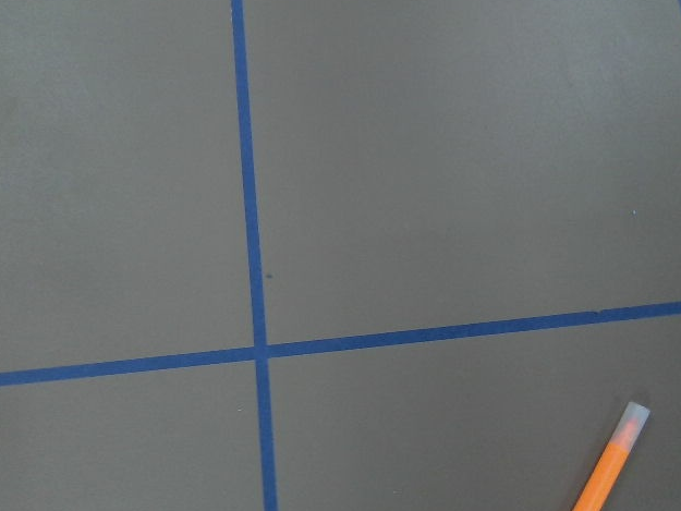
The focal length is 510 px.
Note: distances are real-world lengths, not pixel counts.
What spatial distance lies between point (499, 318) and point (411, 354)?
7.7 centimetres

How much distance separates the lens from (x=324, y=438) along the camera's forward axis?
15.22 inches

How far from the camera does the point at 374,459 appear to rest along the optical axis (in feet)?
1.26

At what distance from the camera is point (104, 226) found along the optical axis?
0.41 meters

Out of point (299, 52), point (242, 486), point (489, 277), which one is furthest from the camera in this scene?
point (299, 52)

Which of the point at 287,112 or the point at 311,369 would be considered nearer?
the point at 311,369

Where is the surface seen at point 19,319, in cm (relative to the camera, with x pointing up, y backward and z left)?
(-5.1, -39.9, 25.4)

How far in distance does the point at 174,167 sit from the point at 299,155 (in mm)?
104

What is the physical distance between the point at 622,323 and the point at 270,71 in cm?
35.8

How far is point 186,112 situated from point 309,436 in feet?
0.93

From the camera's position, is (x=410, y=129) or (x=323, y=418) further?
(x=410, y=129)

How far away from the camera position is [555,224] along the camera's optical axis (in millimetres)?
417

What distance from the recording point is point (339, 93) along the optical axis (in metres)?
0.43

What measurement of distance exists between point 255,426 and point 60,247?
0.21 m

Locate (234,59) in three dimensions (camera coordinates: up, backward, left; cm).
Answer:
(17.0, -43.9, 9.2)

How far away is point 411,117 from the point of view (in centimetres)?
43.2

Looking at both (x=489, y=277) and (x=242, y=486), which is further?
(x=489, y=277)

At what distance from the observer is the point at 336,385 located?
393mm

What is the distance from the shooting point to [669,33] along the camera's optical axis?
1.471 feet

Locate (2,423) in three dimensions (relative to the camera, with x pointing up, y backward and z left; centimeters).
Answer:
(-12.9, -38.6, 25.9)

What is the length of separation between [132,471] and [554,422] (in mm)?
324

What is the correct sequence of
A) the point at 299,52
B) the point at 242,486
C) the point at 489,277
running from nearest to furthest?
the point at 242,486 < the point at 489,277 < the point at 299,52

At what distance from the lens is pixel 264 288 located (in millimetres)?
405
